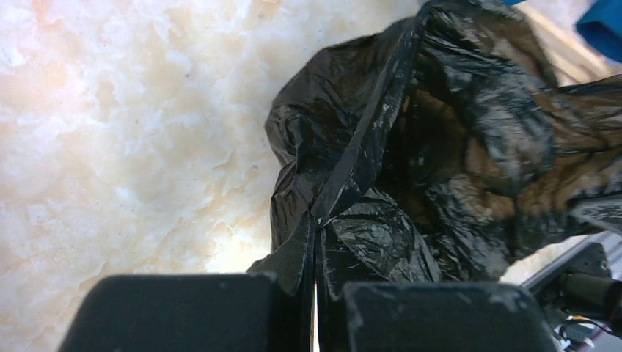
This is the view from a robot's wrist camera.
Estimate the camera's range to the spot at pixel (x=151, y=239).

Its depth is about 0.291 metres.

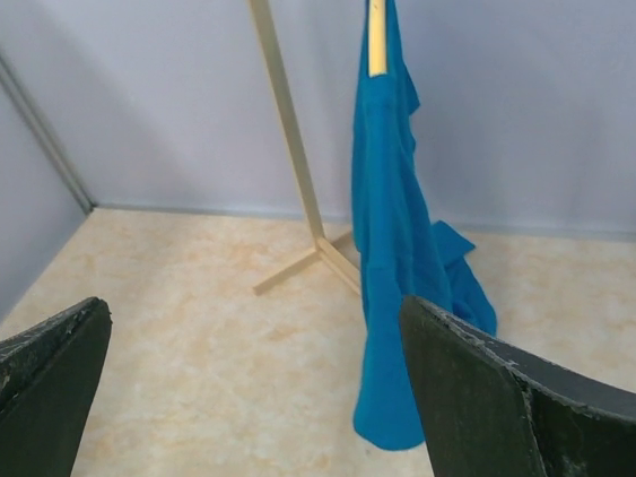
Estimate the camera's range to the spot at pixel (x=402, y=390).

Its depth is about 0.383 metres.

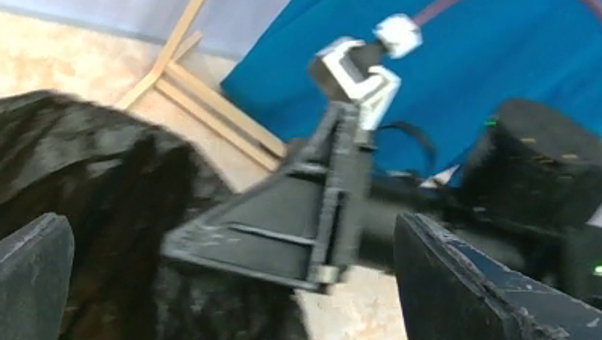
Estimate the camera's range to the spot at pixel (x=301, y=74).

Its depth is about 0.775 metres.

